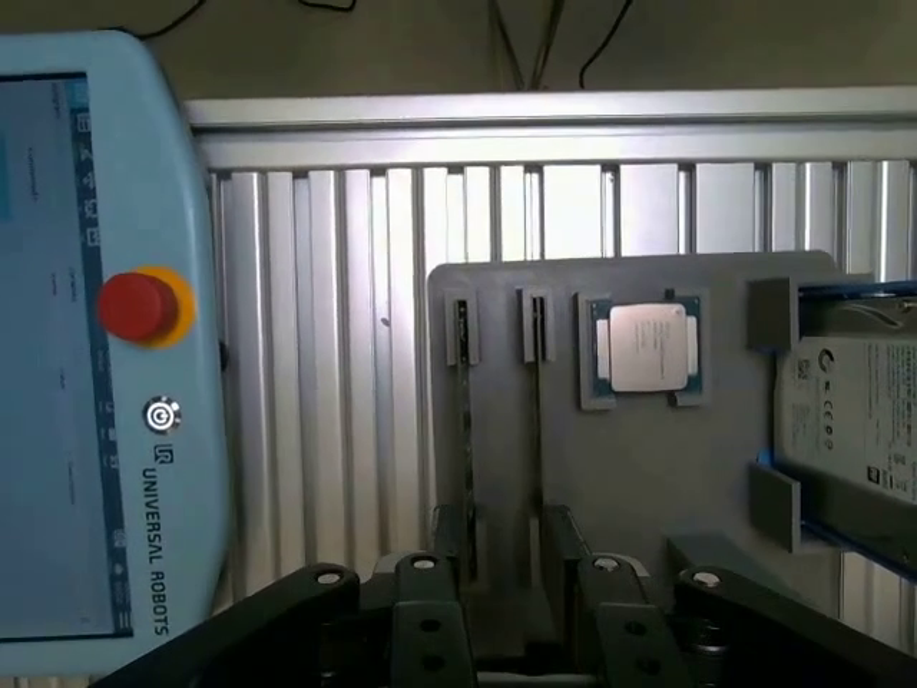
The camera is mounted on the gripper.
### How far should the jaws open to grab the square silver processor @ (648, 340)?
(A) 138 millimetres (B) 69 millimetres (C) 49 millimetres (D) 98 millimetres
C

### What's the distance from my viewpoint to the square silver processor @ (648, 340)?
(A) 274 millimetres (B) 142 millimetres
A

